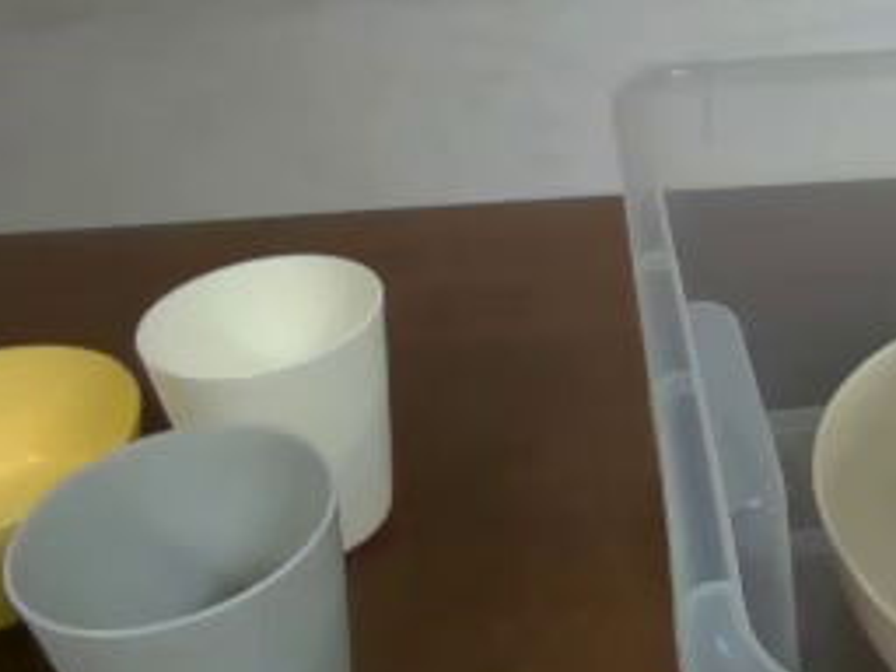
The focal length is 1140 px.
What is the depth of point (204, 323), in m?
0.367
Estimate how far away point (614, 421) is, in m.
0.438
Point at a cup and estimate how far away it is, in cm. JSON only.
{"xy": [264, 337], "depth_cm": 37.8}
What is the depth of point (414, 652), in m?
0.341
